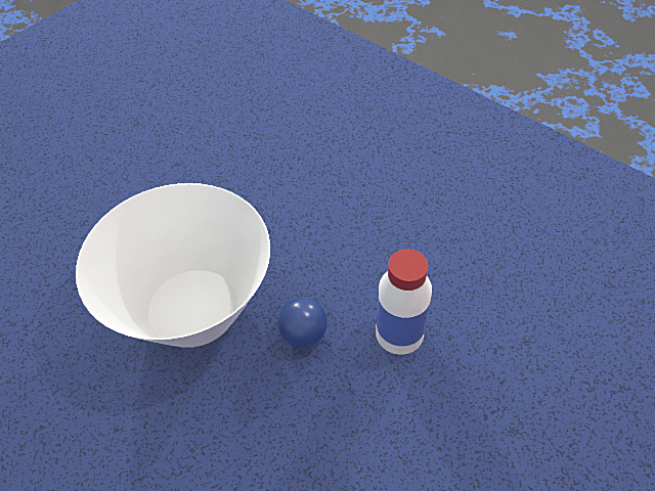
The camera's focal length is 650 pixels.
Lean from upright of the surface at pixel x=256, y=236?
24 degrees
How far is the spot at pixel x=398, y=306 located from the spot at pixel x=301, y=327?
3.4 in
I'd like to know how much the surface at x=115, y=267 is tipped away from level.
65 degrees
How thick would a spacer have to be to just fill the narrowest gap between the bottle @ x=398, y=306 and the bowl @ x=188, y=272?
3.6 in
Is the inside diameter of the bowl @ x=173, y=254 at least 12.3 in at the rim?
Nope
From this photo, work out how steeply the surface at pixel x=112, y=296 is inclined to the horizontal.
65 degrees
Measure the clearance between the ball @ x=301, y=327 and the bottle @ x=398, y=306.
1.7 in
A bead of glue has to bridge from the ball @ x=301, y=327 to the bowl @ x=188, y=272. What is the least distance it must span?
1.2 in
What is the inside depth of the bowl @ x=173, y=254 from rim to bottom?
3.2 in
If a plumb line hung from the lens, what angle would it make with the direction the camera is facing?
37 degrees
